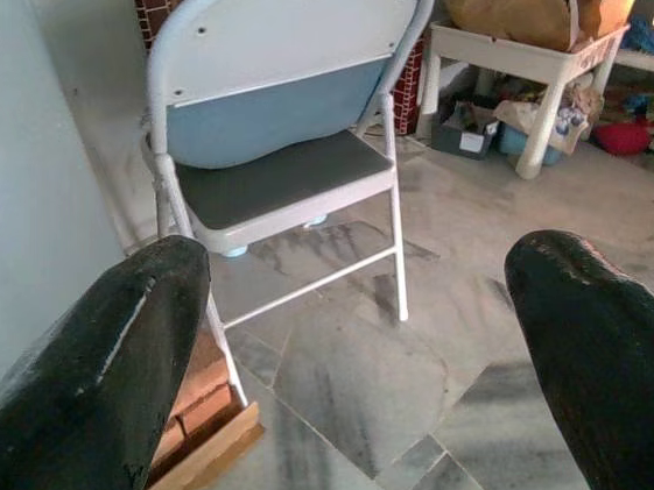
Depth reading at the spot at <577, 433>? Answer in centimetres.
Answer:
7.8
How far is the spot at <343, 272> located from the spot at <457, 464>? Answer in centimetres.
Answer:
39.3
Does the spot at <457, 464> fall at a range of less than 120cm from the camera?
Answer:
yes
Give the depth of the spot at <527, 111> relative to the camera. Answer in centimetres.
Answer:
153.5
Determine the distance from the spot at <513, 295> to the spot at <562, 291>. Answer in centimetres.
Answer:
2.1
